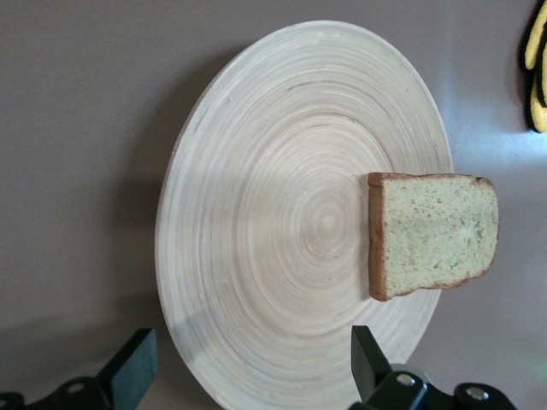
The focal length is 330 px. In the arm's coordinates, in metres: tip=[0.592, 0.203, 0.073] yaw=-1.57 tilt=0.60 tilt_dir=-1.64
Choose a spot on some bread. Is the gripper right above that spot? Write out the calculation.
Bread: pixel (433, 224)
Spot straight below the gripper: (212, 300)
Offset right in the image ≈ 0.217 m
Offset up in the image ≈ 0.026 m
Image right, in the arm's axes = (cos(yaw), sin(yaw)) = (cos(-1.57), sin(-1.57)) = (0.001, -1.000)
Image up, in the arm's axes = (-sin(yaw), cos(yaw)) = (1.000, 0.001)
Move = offset right × image right + offset up × image up = 0.217 × (0.001, -1.000) + 0.026 × (1.000, 0.001) = (0.026, -0.217) m
Goal = tip + move = (0.592, 0.203) + (0.026, -0.217) = (0.618, -0.014) m
Distance to move = √(0.026² + (-0.217)²) = 0.219 m
Lined up (within 0.02 m)? 0.219 ≥ 0.02, so no
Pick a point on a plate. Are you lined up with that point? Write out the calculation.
Plate: pixel (320, 107)
Spot straight below the gripper: (212, 300)
Offset right in the image ≈ 0.099 m
Offset up in the image ≈ 0.128 m
Image right, in the arm's axes = (cos(yaw), sin(yaw)) = (cos(-1.57), sin(-1.57)) = (0.001, -1.000)
Image up, in the arm's axes = (-sin(yaw), cos(yaw)) = (1.000, 0.001)
Move = offset right × image right + offset up × image up = 0.099 × (0.001, -1.000) + 0.128 × (1.000, 0.001) = (0.128, -0.099) m
Goal = tip + move = (0.592, 0.203) + (0.128, -0.099) = (0.720, 0.104) m
Distance to move = √(0.128² + (-0.099)²) = 0.162 m
Lined up (within 0.02 m)? 0.162 ≥ 0.02, so no
